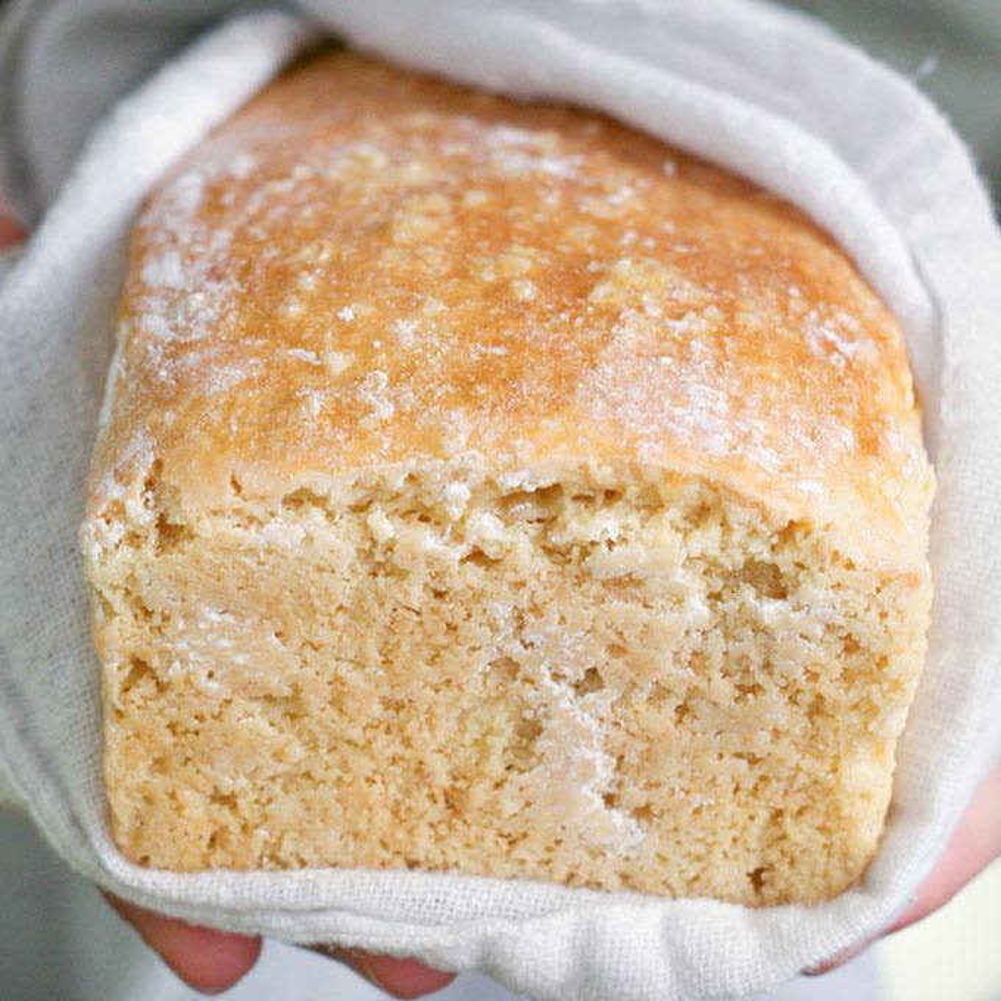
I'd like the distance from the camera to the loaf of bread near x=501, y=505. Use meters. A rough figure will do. 0.31
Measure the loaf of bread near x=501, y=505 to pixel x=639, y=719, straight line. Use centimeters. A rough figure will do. 4
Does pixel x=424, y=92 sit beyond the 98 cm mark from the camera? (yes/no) no
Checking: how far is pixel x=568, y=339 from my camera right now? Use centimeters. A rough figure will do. 32
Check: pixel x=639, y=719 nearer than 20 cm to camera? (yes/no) no
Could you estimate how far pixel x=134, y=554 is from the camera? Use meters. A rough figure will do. 0.31
